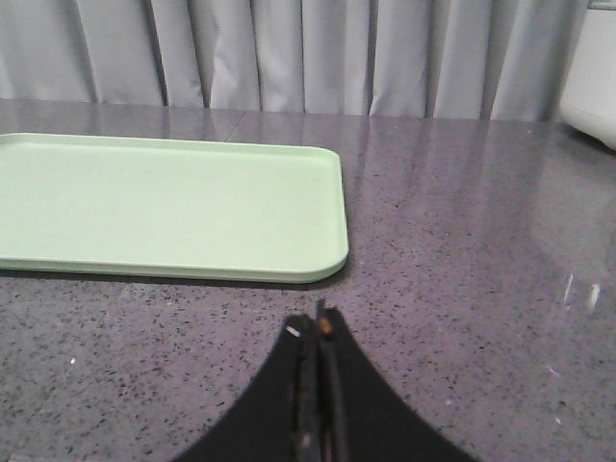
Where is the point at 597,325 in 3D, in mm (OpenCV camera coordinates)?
(165, 60, 270)

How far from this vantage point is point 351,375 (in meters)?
0.083

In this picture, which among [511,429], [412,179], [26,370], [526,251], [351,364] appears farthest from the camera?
[412,179]

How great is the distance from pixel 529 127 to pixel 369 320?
0.551 m

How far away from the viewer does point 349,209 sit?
0.406 metres

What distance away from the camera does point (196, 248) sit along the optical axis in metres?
0.329

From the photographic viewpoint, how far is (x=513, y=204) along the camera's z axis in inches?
16.81

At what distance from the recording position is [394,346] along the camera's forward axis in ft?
0.811

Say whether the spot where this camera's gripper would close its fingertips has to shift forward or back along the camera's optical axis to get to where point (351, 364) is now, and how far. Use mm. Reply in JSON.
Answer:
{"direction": "back", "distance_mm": 30}

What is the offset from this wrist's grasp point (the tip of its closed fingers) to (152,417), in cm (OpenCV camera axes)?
(-6.8, 5.2, 8.6)

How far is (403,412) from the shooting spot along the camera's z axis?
0.237ft

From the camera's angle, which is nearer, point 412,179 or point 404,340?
point 404,340

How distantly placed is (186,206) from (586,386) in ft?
0.979

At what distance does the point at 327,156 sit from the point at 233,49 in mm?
301

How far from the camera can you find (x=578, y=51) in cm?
60.4

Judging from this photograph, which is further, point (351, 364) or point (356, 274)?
point (356, 274)

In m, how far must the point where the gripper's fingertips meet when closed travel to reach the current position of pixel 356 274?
0.195

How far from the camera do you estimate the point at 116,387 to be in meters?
0.217

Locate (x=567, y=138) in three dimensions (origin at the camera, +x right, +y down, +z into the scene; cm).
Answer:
(35.4, -11.0, 64.5)

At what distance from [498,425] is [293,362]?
15.7 centimetres

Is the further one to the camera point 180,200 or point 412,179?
point 412,179

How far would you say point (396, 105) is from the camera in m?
0.722

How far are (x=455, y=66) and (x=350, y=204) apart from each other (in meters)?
0.391

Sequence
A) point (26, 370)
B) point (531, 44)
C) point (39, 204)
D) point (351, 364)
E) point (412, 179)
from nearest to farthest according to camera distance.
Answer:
point (351, 364) < point (26, 370) < point (39, 204) < point (412, 179) < point (531, 44)

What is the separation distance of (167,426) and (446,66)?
2.096 ft

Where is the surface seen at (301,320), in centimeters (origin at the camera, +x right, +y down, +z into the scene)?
(-0.1, 2.3, 10.9)

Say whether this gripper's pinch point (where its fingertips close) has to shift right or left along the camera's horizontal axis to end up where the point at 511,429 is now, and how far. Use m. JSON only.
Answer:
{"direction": "right", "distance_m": 0.085}
